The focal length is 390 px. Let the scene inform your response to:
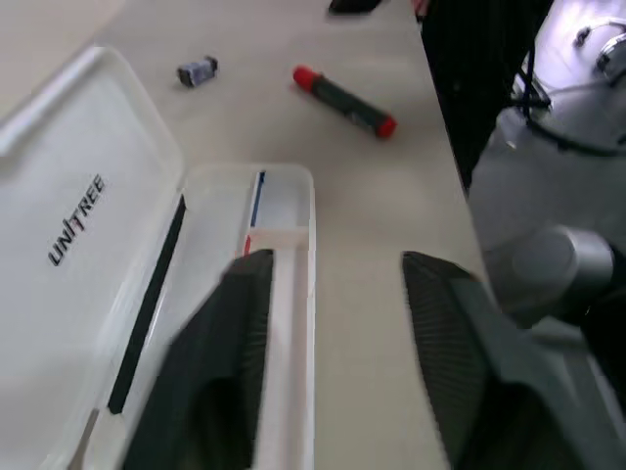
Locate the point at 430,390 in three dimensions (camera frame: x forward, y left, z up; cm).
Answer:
(8.3, -2.6, -3.3)

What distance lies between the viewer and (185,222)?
0.253 metres

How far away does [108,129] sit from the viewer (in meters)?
0.197

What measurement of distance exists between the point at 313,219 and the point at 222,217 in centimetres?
6.1

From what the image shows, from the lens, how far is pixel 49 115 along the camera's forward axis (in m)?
0.160

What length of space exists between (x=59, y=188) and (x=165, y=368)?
0.137 meters

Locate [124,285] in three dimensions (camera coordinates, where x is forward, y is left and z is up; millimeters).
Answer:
(202, 100, -26)

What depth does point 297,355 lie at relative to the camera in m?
0.193

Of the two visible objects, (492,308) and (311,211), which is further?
(311,211)

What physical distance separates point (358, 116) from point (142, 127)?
0.586 feet

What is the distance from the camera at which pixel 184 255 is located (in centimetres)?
23.5

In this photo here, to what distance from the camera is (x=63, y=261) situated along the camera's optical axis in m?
0.164

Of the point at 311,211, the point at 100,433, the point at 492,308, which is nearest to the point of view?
the point at 492,308

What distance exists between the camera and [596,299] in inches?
14.42

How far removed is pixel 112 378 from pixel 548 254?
1.254 ft

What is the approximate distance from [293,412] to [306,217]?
12.7cm

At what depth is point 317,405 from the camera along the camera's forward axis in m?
0.177

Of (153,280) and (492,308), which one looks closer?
(492,308)

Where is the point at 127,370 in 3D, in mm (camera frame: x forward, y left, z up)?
(186, 91, -65)

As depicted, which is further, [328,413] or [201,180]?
[201,180]

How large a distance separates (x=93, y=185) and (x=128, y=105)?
58mm

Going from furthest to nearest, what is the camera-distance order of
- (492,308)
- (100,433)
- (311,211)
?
(311,211) → (100,433) → (492,308)

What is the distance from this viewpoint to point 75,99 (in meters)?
0.175
